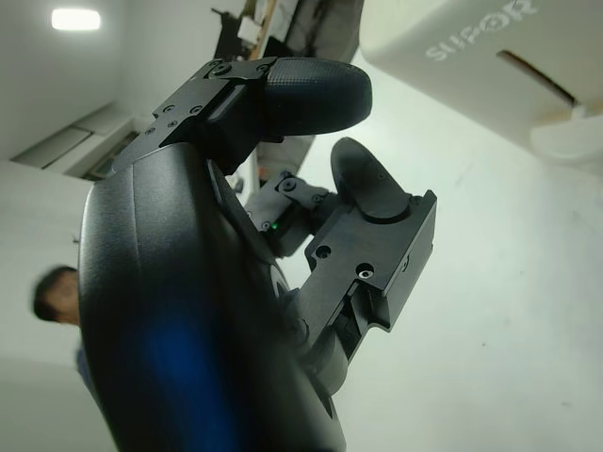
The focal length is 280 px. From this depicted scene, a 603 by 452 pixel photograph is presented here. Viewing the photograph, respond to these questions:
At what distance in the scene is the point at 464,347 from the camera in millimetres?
217

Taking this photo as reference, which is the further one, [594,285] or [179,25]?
[179,25]

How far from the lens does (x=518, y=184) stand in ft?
0.68

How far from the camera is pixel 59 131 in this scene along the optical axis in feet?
9.20

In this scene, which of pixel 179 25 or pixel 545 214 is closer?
pixel 545 214

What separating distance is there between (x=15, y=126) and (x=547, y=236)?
11.183 feet

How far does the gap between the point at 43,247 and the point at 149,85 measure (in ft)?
7.94

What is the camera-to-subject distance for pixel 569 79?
0.318ft

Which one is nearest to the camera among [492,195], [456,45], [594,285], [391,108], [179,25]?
[456,45]

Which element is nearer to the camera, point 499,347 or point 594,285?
point 594,285

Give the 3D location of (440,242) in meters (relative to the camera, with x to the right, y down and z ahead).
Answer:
(0.138, 0.022, 0.263)

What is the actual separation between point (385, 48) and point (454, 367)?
9.21 inches

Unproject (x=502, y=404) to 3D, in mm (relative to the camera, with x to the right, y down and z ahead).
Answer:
(139, 124, 183)

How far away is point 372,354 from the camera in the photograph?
0.31 m

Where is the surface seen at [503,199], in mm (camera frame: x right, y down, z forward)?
(163, -15, 217)

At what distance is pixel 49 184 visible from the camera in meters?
2.21

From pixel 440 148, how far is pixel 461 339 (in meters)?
0.18

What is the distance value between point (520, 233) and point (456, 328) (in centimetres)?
8.9

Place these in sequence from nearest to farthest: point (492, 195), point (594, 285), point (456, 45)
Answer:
1. point (456, 45)
2. point (594, 285)
3. point (492, 195)

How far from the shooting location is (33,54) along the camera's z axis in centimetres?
224.4

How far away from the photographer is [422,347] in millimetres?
253

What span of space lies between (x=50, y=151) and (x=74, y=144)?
0.23 m

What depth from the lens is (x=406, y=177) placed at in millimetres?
330
